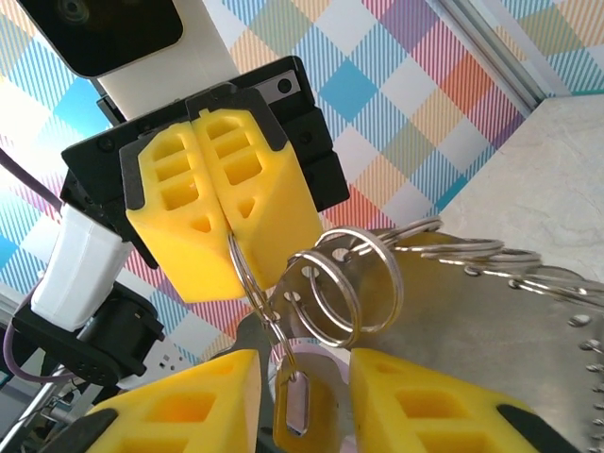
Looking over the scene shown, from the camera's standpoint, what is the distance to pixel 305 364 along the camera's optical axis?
0.307 feet

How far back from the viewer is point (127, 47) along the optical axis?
0.124m

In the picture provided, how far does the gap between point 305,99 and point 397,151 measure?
0.652 metres

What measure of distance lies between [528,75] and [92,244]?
0.823 metres

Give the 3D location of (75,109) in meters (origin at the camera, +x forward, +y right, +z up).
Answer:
(0.677, -0.408, 0.219)

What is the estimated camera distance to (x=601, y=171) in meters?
0.504

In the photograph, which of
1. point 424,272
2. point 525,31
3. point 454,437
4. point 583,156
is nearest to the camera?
point 454,437

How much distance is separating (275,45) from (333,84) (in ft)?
0.430

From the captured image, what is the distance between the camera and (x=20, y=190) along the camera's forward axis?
2.303 feet

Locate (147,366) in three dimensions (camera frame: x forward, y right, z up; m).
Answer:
(0.426, -0.173, -0.161)

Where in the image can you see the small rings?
(346, 285)

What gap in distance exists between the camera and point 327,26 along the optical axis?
690mm

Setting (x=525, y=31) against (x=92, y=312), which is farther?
(x=525, y=31)

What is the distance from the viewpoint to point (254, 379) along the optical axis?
8.5cm

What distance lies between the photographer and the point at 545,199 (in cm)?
55.0

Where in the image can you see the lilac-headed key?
[300,392]

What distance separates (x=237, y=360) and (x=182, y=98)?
0.342ft

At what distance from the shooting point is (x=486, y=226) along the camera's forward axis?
61.6 centimetres

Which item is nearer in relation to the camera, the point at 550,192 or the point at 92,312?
the point at 92,312
